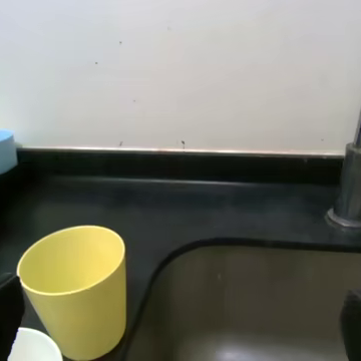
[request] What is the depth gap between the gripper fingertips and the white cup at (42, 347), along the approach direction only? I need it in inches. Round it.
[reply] 3 inches
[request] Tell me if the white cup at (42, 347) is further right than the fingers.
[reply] no
